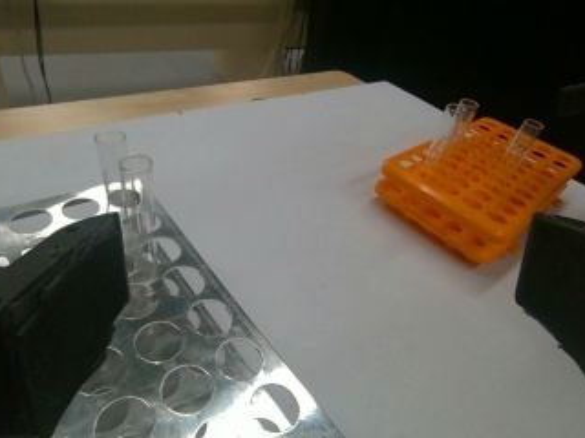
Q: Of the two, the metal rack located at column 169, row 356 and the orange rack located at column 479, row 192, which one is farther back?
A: The orange rack
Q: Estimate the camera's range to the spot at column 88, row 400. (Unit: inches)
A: About 5.2 in
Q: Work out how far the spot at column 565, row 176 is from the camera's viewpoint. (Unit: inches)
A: About 16.6 in
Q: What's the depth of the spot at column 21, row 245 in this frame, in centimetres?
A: About 17.6 cm
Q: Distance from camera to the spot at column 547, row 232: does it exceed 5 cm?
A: Yep
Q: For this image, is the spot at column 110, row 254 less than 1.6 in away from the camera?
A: Nope
